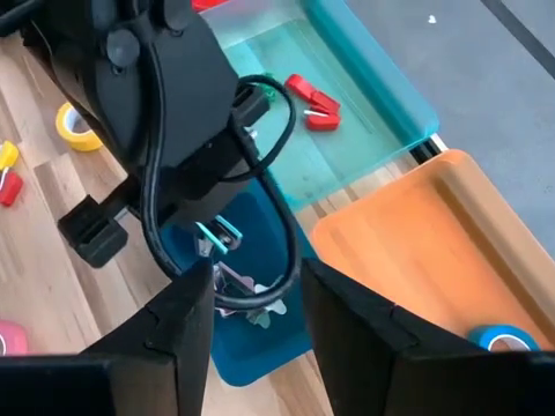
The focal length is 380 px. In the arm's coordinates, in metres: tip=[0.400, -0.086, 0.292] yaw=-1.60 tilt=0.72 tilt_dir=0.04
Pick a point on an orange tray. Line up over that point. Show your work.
Orange tray: pixel (431, 240)
Going straight down, the gripper lands at: (252, 326)
Offset right in the picture ≈ 0.199 m
Offset up in the picture ≈ 0.091 m
Picture right, in the arm's axes = (cos(yaw), sin(yaw)) = (cos(-1.60), sin(-1.60)) = (-0.029, -1.000)
Picture up, in the arm's axes = (-sin(yaw), cos(yaw)) = (1.000, -0.029)
Move = offset right × picture right + offset up × picture up = 0.199 × (-0.029, -1.000) + 0.091 × (1.000, -0.029) = (0.085, -0.202) m
Goal = tip + move = (0.400, -0.086) + (0.085, -0.202) = (0.485, -0.288) m
Length of the move = √(0.085² + (-0.202)²) = 0.219 m
Already lined up (within 0.02 m)? 0.219 ≥ 0.02, so no
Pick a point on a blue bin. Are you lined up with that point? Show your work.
Blue bin: pixel (251, 348)
Going straight down, the gripper lands at: (252, 326)
Offset right in the picture ≈ -0.002 m
Offset up in the picture ≈ -0.022 m
Picture right, in the arm's axes = (cos(yaw), sin(yaw)) = (cos(-1.60), sin(-1.60)) = (-0.029, -1.000)
Picture up, in the arm's axes = (-sin(yaw), cos(yaw)) = (1.000, -0.029)
Move = offset right × picture right + offset up × picture up = -0.002 × (-0.029, -1.000) + (-0.022) × (1.000, -0.029) = (-0.022, 0.003) m
Goal = tip + move = (0.400, -0.086) + (-0.022, 0.003) = (0.378, -0.083) m
Length of the move = √((-0.022)² + 0.003²) = 0.022 m
Lined up (within 0.02 m)? 0.022 ≥ 0.02, so no
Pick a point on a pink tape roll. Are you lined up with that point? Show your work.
Pink tape roll: pixel (5, 329)
Going straight down, the gripper lands at: (252, 326)
Offset right in the picture ≈ -0.247 m
Offset up in the picture ≈ -0.007 m
Picture right, in the arm's axes = (cos(yaw), sin(yaw)) = (cos(-1.60), sin(-1.60)) = (-0.029, -1.000)
Picture up, in the arm's axes = (-sin(yaw), cos(yaw)) = (1.000, -0.029)
Move = offset right × picture right + offset up × picture up = -0.247 × (-0.029, -1.000) + (-0.007) × (1.000, -0.029) = (0.000, 0.247) m
Goal = tip + move = (0.400, -0.086) + (0.000, 0.247) = (0.400, 0.161) m
Length of the move = √(0.000² + 0.247²) = 0.247 m
Lined up (within 0.02 m)? 0.247 ≥ 0.02, so no
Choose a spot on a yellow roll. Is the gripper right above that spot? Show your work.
Yellow roll: pixel (84, 142)
Going straight down, the gripper lands at: (252, 326)
Offset right in the picture ≈ -0.193 m
Offset up in the picture ≈ 0.201 m
Picture right, in the arm's axes = (cos(yaw), sin(yaw)) = (cos(-1.60), sin(-1.60)) = (-0.029, -1.000)
Picture up, in the arm's axes = (-sin(yaw), cos(yaw)) = (1.000, -0.029)
Move = offset right × picture right + offset up × picture up = -0.193 × (-0.029, -1.000) + 0.201 × (1.000, -0.029) = (0.207, 0.187) m
Goal = tip + move = (0.400, -0.086) + (0.207, 0.187) = (0.607, 0.101) m
Length of the move = √(0.207² + 0.187²) = 0.279 m
Lined up (within 0.02 m)? 0.279 ≥ 0.02, so no
